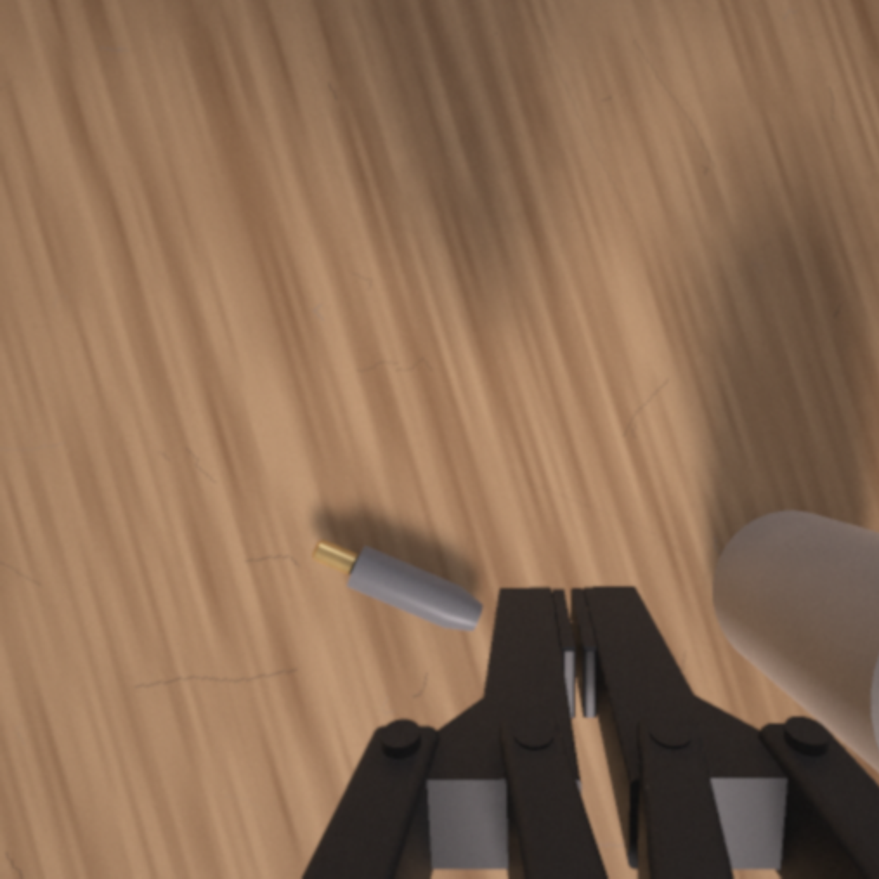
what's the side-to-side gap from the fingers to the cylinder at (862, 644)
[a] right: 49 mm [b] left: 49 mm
a
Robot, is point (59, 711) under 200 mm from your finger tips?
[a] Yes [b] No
a
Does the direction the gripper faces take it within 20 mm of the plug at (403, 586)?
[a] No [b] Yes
a
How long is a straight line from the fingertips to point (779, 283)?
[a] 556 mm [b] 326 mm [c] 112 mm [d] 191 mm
c
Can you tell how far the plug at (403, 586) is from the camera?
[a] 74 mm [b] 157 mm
b
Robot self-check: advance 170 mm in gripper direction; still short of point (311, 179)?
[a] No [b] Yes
a
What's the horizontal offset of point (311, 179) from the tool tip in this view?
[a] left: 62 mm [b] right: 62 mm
a
